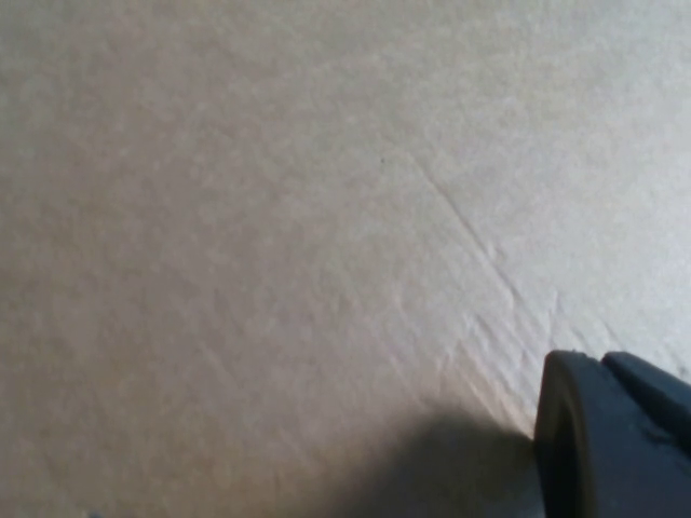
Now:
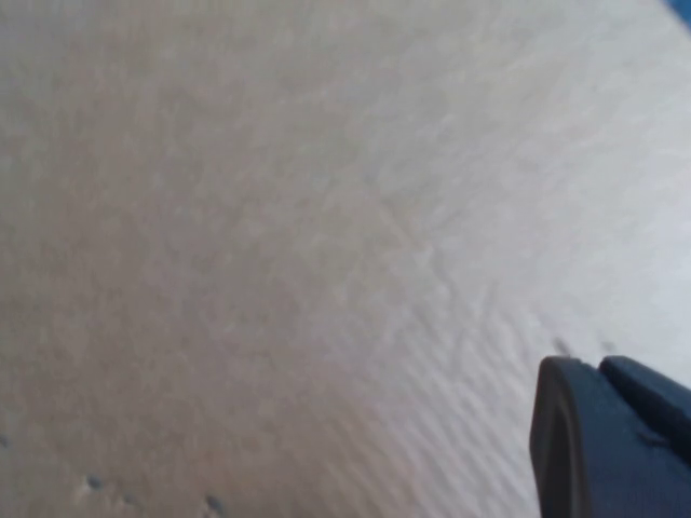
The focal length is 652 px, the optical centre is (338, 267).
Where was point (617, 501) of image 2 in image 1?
on the gripper
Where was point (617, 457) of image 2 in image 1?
on the gripper
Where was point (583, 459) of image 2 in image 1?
on the gripper
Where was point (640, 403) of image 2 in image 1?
on the gripper
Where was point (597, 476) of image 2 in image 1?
on the gripper
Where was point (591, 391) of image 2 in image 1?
on the gripper
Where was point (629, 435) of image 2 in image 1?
on the gripper
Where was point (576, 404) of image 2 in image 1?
on the gripper
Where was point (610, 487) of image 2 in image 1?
on the gripper
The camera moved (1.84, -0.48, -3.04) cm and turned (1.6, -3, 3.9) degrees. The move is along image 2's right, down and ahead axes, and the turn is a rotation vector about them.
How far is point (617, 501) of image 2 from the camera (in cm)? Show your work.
In image 1: it moves with the camera, so can't triangulate
Depth by eye ≈ 7.1 cm
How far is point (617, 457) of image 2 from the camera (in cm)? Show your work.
In image 1: it moves with the camera, so can't triangulate
Depth by eye ≈ 8.1 cm
